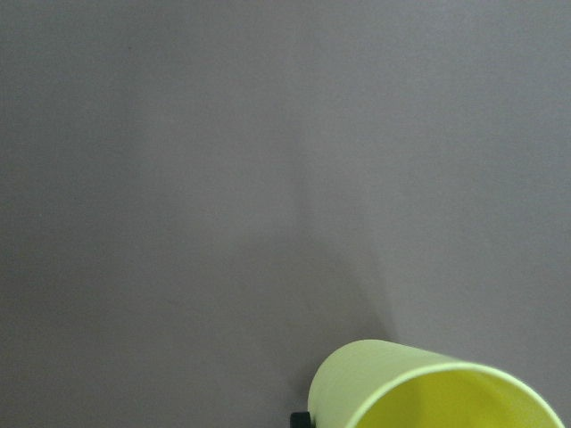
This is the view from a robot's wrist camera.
The point at 44,369 lies at roughly 8.0 inches from the camera.
From the lens, the point at 293,202 is about 8.2 inches away.
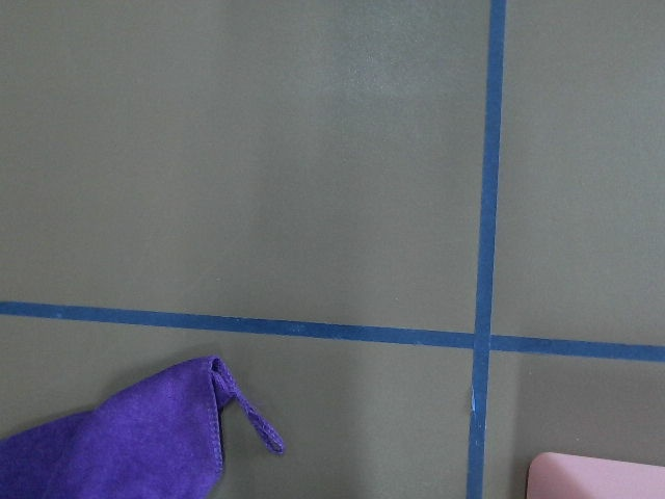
The point at 515,436 lies at roughly 12.1 inches from the camera.
From the lens, the point at 267,25 is about 13.2 inches away.
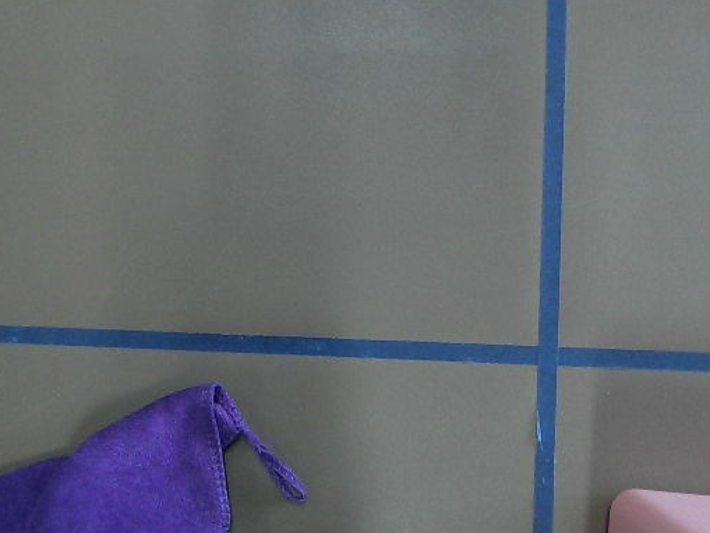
The point at 50,18 lies at roughly 14.0 inches from the camera.
From the lens, the point at 647,530 is about 11.3 inches away.
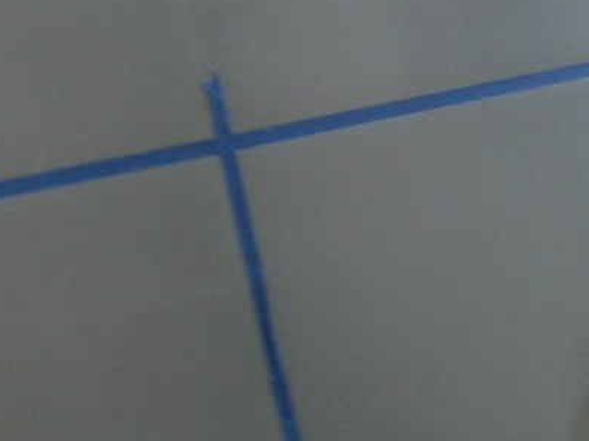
The point at 275,72 lies at roughly 15.8 inches from the camera.
From the lens, the point at 66,224 is about 14.5 inches away.
